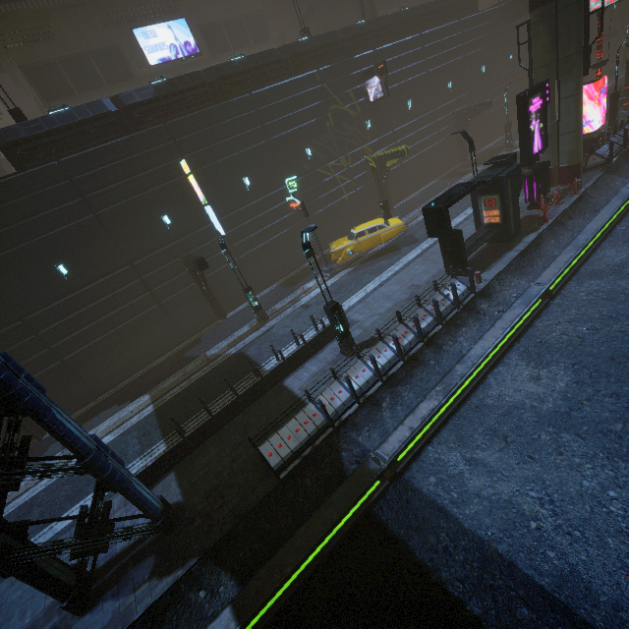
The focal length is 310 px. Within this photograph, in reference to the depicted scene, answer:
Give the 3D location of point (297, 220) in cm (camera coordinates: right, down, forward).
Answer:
(-133, -726, 2431)

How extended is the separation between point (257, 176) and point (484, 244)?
15.3m

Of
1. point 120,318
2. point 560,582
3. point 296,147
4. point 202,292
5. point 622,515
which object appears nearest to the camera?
point 560,582

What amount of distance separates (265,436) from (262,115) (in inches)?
809

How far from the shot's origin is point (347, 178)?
85.6 feet

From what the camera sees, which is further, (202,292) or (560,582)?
(202,292)

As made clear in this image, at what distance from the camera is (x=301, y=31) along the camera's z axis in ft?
80.5

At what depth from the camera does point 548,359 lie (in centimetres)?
1079

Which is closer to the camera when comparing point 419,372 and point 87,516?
point 87,516

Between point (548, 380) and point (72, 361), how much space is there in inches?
903

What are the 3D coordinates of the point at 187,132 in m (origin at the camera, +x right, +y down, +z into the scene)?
(-7.71, -11.04, 19.05)

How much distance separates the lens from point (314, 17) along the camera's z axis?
33750mm

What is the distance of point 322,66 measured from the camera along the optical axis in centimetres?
2339

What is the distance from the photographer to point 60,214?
1653 centimetres

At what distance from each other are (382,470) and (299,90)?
80.7ft

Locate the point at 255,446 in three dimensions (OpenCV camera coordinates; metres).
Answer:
(-1.79, 3.98, 9.47)

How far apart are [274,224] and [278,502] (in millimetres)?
18692

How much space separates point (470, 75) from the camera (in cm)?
3212

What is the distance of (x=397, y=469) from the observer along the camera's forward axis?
9375mm

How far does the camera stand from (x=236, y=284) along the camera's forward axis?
22.8 m

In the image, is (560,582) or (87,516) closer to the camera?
(560,582)

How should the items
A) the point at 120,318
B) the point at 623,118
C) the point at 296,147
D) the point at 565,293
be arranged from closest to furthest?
the point at 565,293, the point at 120,318, the point at 296,147, the point at 623,118

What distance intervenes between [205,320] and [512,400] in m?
18.6
